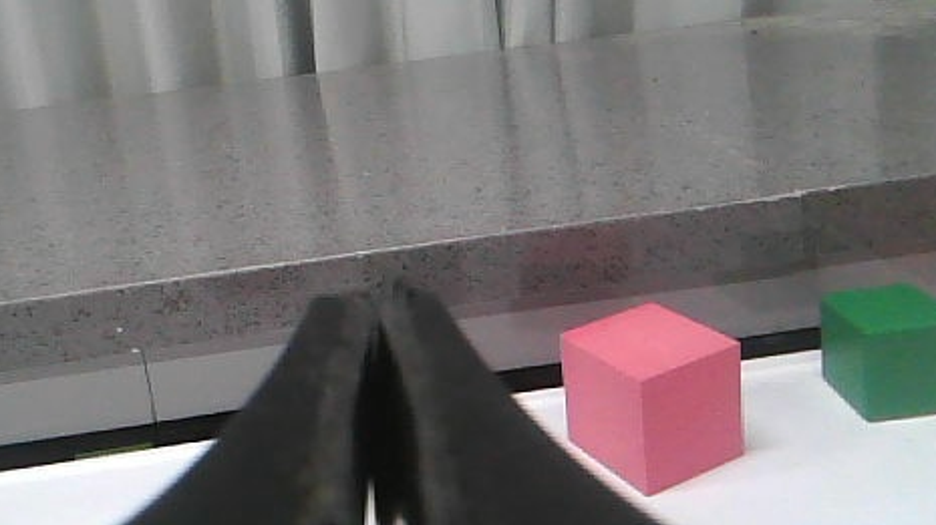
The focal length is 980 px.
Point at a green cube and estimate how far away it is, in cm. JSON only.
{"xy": [894, 348], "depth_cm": 49.0}
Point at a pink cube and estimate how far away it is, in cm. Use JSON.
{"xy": [653, 395], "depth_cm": 45.4}
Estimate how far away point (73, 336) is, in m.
0.550
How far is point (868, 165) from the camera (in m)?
0.583
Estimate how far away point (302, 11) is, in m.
1.201
